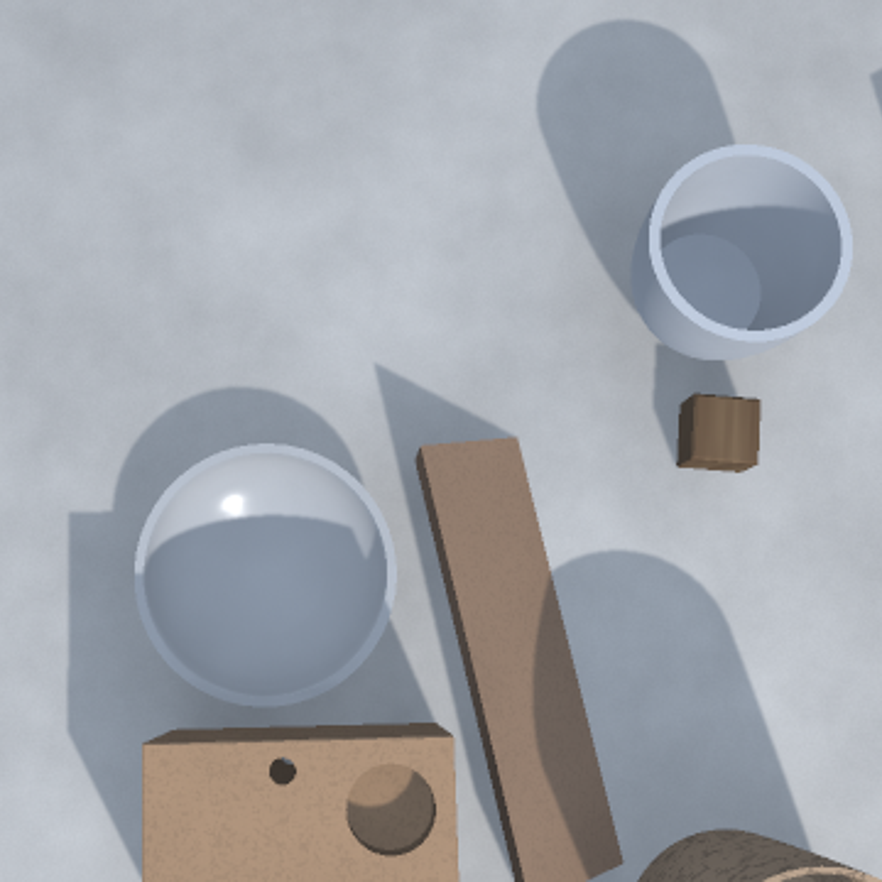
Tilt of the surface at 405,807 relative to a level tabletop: 0 deg
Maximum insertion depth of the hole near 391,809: 0.013 metres
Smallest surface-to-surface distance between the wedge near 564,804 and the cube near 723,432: 0.054 metres
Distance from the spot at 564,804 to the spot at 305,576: 0.120 metres
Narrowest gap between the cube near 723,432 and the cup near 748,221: 0.012 metres
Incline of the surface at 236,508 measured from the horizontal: 25 deg
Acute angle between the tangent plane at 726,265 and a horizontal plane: 0 deg
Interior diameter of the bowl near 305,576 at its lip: 0.084 metres
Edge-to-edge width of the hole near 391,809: 0.027 metres
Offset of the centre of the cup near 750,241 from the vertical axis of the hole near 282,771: 0.226 metres
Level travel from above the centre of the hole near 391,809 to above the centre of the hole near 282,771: 0.034 metres
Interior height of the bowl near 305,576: 0.022 metres
